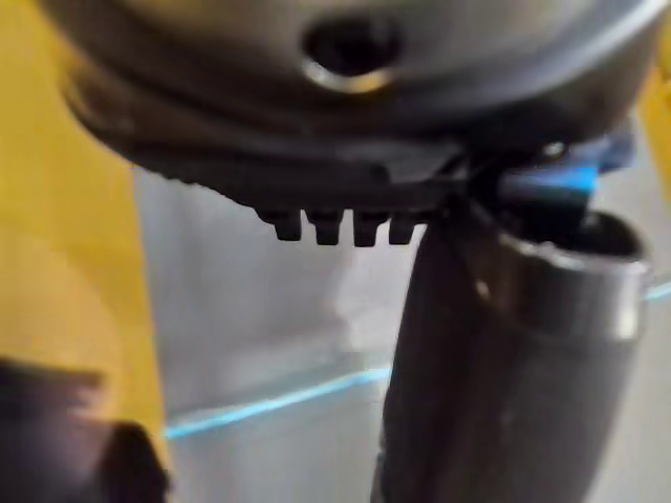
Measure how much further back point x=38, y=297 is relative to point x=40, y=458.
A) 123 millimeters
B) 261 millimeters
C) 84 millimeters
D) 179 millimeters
C
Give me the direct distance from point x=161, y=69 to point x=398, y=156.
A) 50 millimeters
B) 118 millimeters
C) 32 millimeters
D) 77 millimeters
C
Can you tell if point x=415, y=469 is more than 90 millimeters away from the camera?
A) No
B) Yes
A
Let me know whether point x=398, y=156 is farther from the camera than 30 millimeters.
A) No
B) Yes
B
